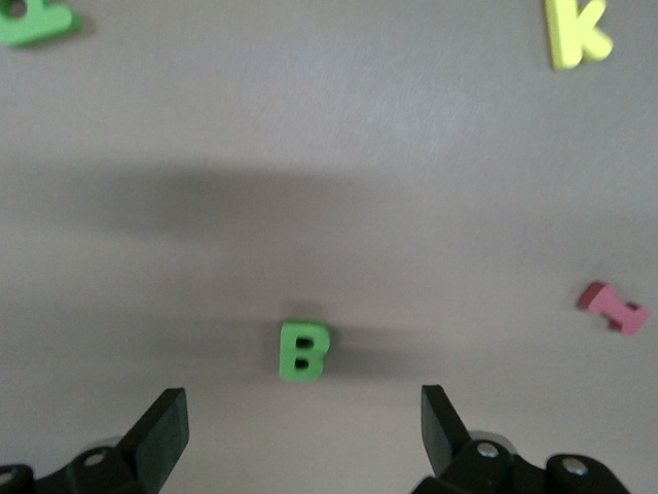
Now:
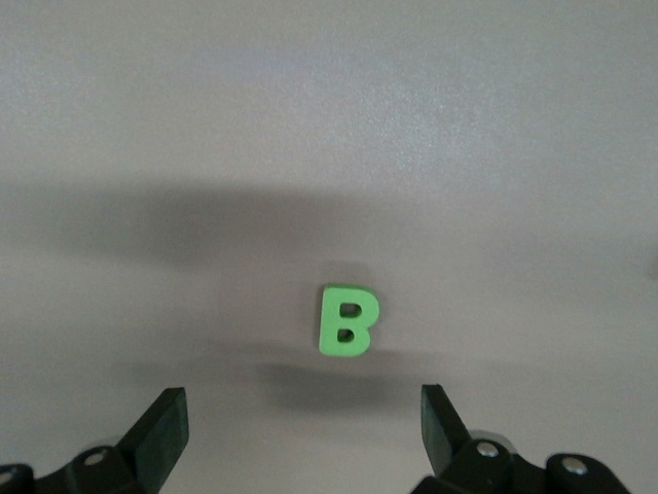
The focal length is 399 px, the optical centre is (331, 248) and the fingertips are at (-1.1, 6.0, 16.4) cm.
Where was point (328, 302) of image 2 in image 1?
[285, 337]
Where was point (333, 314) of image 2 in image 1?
[290, 347]
